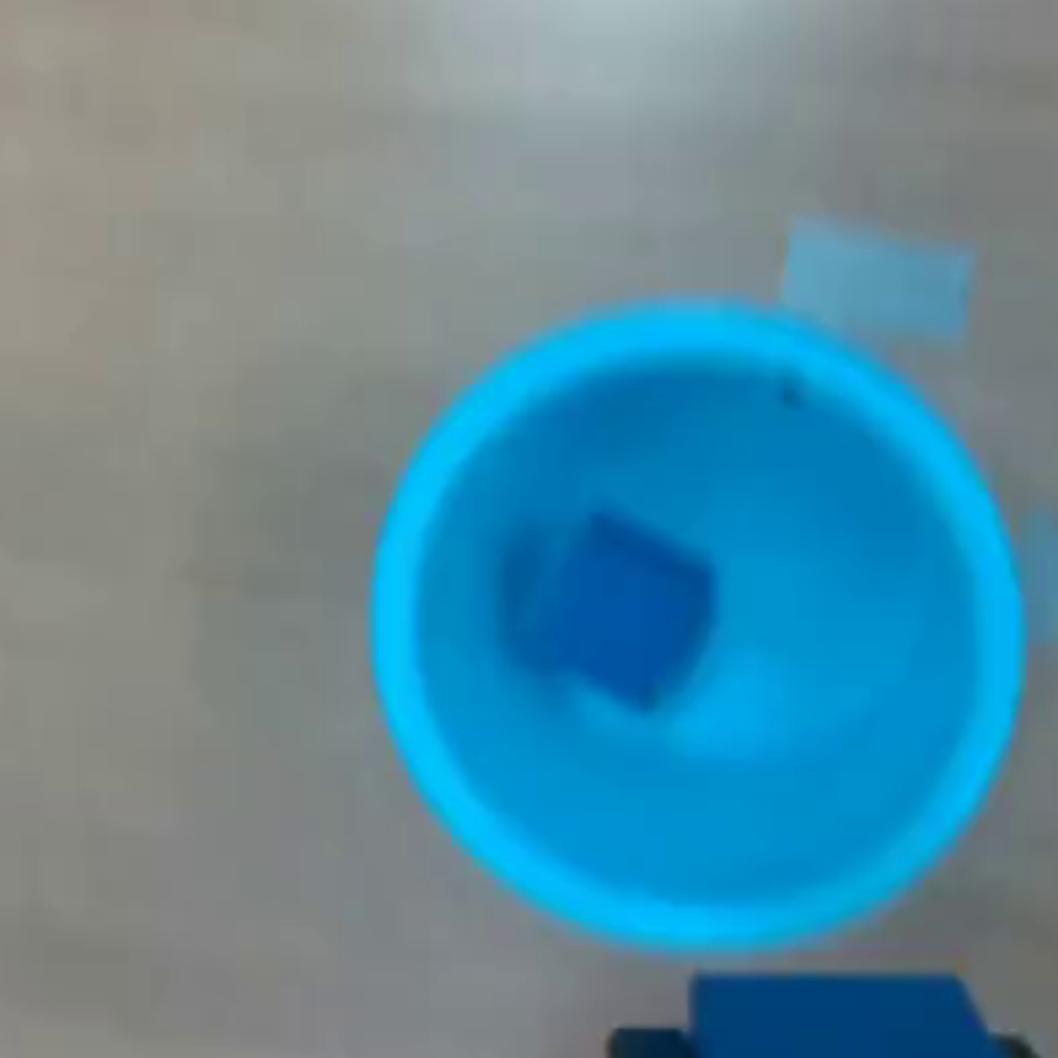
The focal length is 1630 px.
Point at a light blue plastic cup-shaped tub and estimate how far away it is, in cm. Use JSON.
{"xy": [766, 804], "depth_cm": 30.0}
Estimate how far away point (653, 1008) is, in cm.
34.9
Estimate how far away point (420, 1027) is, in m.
0.362
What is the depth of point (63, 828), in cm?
37.1
